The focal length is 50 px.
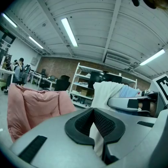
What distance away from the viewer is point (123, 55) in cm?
169.7

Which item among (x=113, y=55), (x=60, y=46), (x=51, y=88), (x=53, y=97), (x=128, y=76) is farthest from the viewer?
(x=51, y=88)

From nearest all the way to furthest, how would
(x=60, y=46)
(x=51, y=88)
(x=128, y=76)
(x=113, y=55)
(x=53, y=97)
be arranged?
1. (x=53, y=97)
2. (x=113, y=55)
3. (x=128, y=76)
4. (x=60, y=46)
5. (x=51, y=88)

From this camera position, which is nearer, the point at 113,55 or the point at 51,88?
the point at 113,55

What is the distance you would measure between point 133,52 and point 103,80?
1.809m

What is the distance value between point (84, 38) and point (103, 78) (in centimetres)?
187.7

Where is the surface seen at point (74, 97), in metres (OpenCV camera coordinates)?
(-0.479, 0.659, 2.392)

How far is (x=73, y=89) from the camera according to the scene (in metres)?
2.813

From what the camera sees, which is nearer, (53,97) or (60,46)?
(53,97)

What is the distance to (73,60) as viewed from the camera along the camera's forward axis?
311.0 cm

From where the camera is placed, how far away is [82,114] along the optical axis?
0.086 metres

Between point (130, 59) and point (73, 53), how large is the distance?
11.158 feet

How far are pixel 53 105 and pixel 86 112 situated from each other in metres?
0.539

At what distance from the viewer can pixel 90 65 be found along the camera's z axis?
9.319ft

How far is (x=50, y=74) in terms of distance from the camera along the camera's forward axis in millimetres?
3312

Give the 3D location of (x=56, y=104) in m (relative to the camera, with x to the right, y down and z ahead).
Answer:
(-0.316, 0.230, 0.514)

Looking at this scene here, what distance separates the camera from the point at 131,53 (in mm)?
1350

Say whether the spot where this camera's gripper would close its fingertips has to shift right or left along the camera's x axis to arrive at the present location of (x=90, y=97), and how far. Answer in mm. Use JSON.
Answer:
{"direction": "right", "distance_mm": 250}

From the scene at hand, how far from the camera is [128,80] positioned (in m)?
1.739

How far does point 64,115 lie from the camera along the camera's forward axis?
88mm

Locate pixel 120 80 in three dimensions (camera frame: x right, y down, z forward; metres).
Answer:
(1.309, -0.115, 1.514)

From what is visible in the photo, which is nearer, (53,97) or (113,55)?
(53,97)

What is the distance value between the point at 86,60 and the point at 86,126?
318.5cm

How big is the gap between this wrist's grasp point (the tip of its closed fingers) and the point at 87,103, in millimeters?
2511

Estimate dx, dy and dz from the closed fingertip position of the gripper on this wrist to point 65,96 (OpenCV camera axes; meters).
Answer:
(-0.264, 0.098, 0.513)

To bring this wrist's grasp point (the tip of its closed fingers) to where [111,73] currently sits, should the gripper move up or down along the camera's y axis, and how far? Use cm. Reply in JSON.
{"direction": "up", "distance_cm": 46.8}

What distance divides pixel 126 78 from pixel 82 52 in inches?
108.89
